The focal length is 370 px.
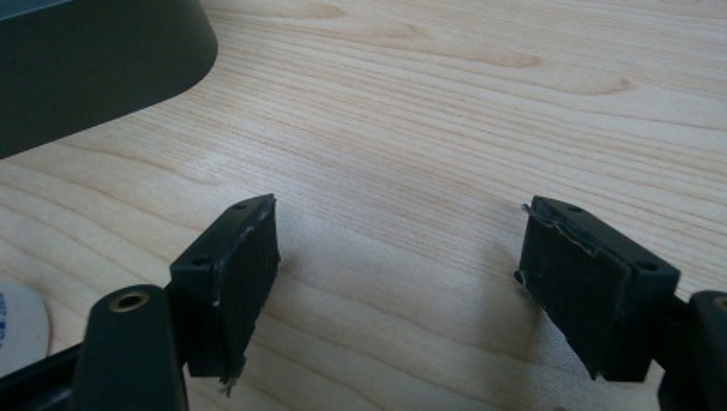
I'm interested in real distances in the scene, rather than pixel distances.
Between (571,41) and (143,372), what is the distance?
0.579 ft

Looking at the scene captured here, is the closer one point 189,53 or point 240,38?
point 189,53

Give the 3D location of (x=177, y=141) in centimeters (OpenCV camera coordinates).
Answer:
(-6.4, -2.2, 12.8)

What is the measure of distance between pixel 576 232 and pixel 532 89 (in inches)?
3.28

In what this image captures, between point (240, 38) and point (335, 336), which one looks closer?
point (335, 336)

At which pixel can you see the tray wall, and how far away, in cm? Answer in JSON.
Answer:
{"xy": [95, 59], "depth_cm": 11.1}

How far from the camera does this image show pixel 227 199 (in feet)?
0.381

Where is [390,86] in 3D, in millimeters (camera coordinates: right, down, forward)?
(10, -44, 140)

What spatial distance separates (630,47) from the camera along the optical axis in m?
0.148

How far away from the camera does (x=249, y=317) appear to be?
75 mm

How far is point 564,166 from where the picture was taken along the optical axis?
121 mm

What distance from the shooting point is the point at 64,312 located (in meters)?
0.099

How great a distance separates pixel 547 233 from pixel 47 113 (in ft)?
0.489

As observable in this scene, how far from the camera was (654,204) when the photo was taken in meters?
0.114

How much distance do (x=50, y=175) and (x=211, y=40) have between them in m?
0.072

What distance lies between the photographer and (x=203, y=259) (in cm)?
6.3

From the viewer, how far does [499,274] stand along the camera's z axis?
104 millimetres

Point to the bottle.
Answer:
(18,329)

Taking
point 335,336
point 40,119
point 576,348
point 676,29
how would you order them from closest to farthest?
point 576,348 → point 335,336 → point 40,119 → point 676,29
